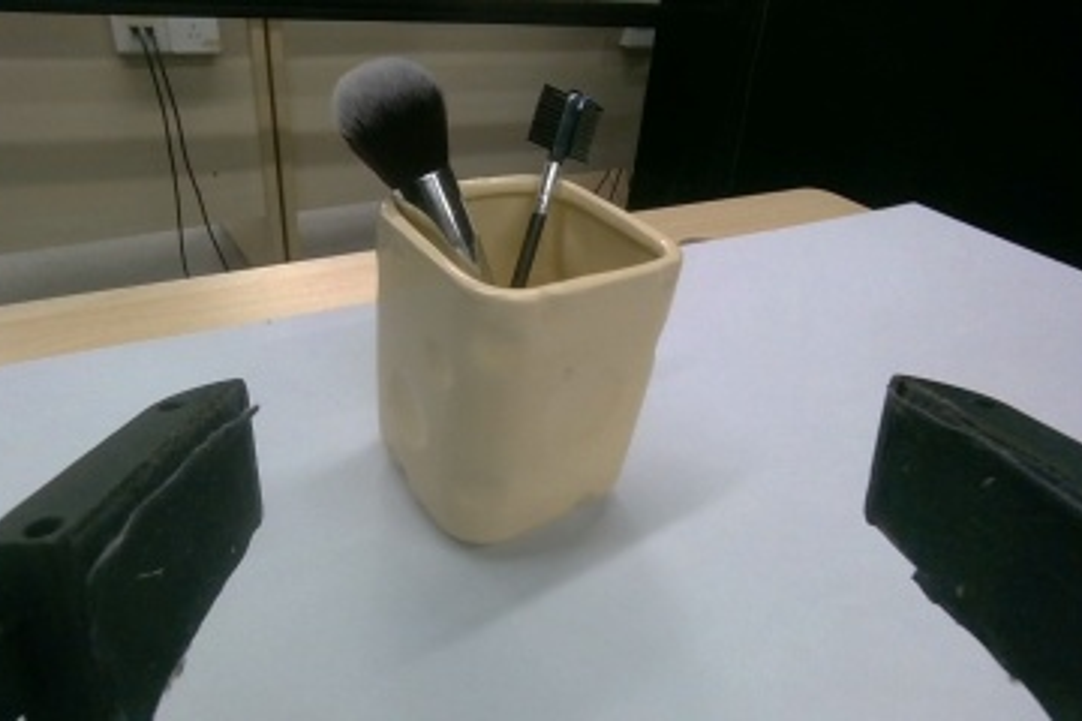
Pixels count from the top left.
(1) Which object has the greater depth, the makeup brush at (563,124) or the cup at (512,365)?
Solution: The makeup brush
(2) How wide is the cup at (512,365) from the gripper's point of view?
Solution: Around 9.6 cm
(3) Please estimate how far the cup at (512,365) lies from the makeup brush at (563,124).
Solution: Around 10.7 cm
